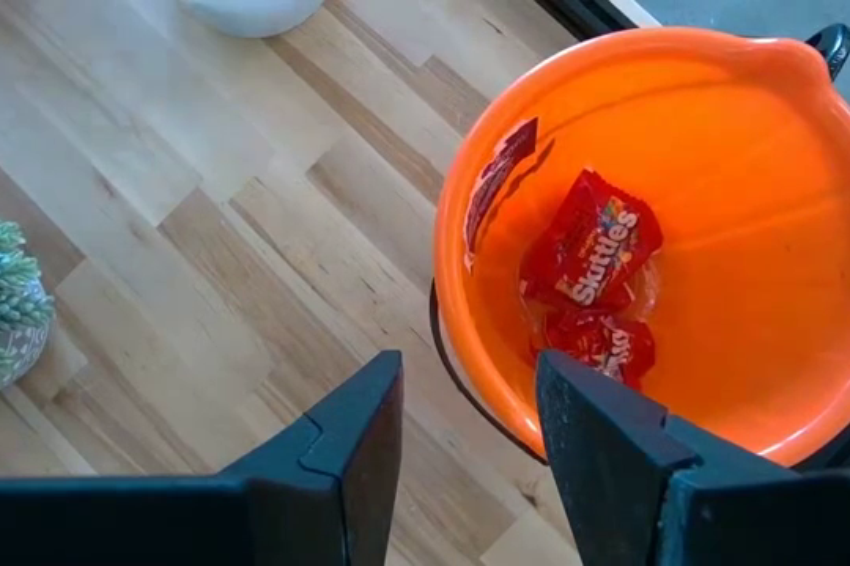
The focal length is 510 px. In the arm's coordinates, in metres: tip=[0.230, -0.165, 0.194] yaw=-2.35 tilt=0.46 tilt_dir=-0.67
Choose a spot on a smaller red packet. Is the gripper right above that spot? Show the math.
Smaller red packet: at (605, 340)
Where the gripper would land: (471, 355)
Offset right in the image ≈ 0.077 m
Offset up in the image ≈ 0.004 m
Image right, in the arm's axes = (cos(yaw), sin(yaw)) = (cos(-2.35), sin(-2.35)) = (-0.703, -0.711)
Image up, in the arm's axes = (-sin(yaw), cos(yaw)) = (0.711, -0.703)
Move = offset right * image right + offset up * image up = 0.077 * (-0.703, -0.711) + 0.004 * (0.711, -0.703) = (-0.051, -0.058) m
New position = tip + move = (0.230, -0.165) + (-0.051, -0.058) = (0.179, -0.223) m
Distance to move = sqrt((-0.051)^2 + (-0.058)^2) = 0.077 m
Lined up (within 0.02 m)? 0.077 >= 0.02, so no
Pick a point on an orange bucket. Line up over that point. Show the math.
Orange bucket: at (704, 115)
Where the gripper would land: (471, 355)
Offset right in the image ≈ 0.098 m
Offset up in the image ≈ 0.098 m
Image right, in the arm's axes = (cos(yaw), sin(yaw)) = (cos(-2.35), sin(-2.35)) = (-0.703, -0.711)
Image up, in the arm's axes = (-sin(yaw), cos(yaw)) = (0.711, -0.703)
Move = offset right * image right + offset up * image up = 0.098 * (-0.703, -0.711) + 0.098 * (0.711, -0.703) = (0.001, -0.139) m
New position = tip + move = (0.230, -0.165) + (0.001, -0.139) = (0.231, -0.304) m
Distance to move = sqrt(0.001^2 + (-0.139)^2) = 0.139 m
Lined up already (within 0.02 m)? 0.139 >= 0.02, so no
